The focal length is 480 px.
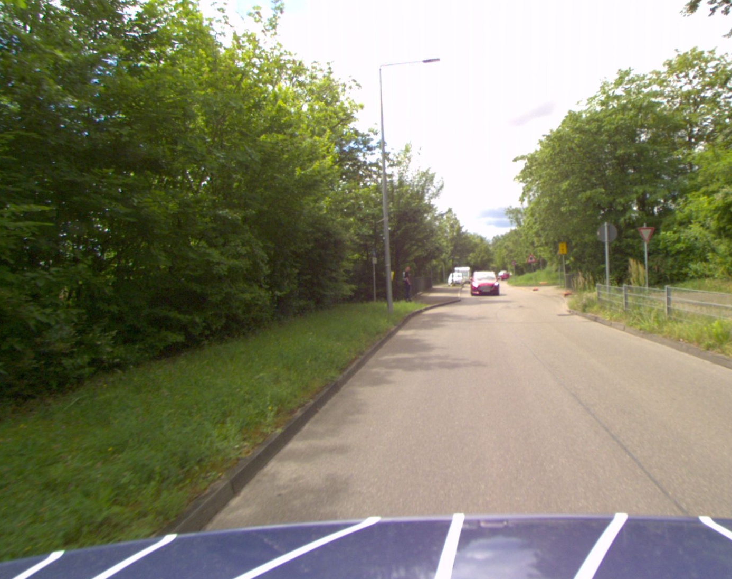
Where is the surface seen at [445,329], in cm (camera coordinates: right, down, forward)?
(239, 113, 1356)

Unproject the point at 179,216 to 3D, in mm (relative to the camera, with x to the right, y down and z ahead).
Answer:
(-2707, -1125, 8025)

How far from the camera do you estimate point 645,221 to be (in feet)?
74.8

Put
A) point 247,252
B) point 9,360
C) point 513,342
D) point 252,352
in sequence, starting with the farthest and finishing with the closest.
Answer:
1. point 513,342
2. point 247,252
3. point 252,352
4. point 9,360

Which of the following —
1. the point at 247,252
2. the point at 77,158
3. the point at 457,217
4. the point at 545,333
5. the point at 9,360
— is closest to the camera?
the point at 9,360

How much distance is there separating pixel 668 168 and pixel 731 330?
2138 cm

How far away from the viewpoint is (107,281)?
28.0ft

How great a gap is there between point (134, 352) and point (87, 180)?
2.78 meters

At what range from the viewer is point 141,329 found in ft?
26.2

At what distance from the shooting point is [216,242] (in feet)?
31.3

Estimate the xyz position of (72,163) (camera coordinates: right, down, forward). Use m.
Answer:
(-3.44, -1.55, 6.66)

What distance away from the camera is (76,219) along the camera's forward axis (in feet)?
22.3

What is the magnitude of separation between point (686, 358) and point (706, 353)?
0.53 meters

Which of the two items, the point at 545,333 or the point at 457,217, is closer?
the point at 545,333

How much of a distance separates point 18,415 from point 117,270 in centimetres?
297

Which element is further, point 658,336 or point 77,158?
point 658,336

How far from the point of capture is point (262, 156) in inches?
393

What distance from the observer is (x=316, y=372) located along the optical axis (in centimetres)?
728

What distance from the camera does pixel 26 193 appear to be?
6164 millimetres

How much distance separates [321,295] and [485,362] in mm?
8256

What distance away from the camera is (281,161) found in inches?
447

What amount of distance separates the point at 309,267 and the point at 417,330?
389 centimetres

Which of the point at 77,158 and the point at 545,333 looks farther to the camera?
the point at 545,333
